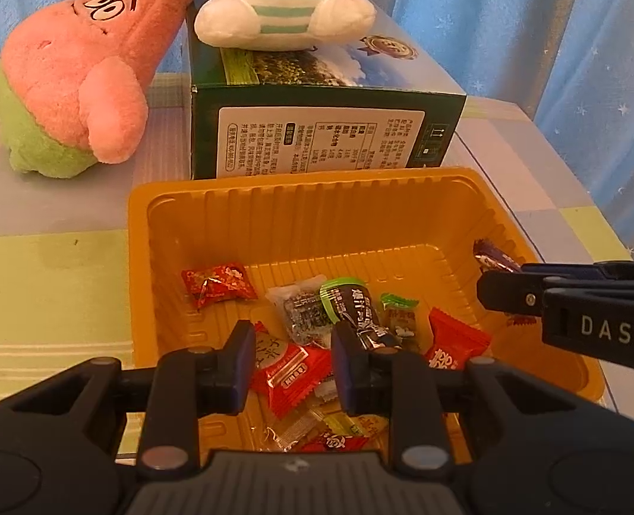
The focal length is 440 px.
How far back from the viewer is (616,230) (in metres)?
0.93

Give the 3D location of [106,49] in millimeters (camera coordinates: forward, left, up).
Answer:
(299, 169, 166)

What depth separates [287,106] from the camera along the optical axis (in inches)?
11.05

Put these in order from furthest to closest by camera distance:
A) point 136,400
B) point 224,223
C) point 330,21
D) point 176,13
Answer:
point 176,13
point 224,223
point 330,21
point 136,400

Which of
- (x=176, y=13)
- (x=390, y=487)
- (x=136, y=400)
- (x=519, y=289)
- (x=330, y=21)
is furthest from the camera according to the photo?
(x=176, y=13)

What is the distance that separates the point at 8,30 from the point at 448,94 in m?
0.71

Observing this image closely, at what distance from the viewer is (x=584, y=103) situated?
0.67 m

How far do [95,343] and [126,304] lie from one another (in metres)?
0.04

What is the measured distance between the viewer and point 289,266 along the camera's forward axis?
1.112 ft

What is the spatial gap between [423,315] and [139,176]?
26.7cm

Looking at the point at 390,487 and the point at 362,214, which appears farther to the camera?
the point at 362,214

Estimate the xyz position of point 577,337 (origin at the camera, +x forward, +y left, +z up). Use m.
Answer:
(0.134, -0.091, -0.029)

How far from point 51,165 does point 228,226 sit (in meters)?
0.17

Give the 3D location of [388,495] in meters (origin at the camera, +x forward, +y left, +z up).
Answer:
(0.055, -0.010, -0.033)

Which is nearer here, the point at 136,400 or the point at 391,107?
the point at 136,400

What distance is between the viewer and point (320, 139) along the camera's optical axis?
308mm

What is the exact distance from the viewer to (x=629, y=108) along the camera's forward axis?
1.989 feet

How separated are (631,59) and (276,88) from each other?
67.3 cm

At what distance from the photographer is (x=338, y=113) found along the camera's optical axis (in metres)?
0.29

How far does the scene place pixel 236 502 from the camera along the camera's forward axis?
53 mm

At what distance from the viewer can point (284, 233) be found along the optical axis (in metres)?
0.32

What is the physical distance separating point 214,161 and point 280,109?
2.36 inches

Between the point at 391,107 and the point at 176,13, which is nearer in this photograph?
the point at 391,107
